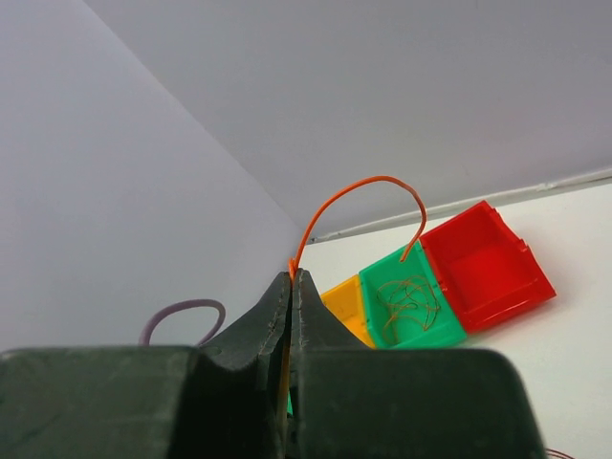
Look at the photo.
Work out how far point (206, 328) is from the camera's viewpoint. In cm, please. 86.6 centimetres
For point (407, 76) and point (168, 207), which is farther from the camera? point (168, 207)
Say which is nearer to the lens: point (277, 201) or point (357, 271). point (357, 271)
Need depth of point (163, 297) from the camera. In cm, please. 81.4 centimetres
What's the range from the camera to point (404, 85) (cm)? 63.5 centimetres
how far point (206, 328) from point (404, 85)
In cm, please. 65.7 centimetres
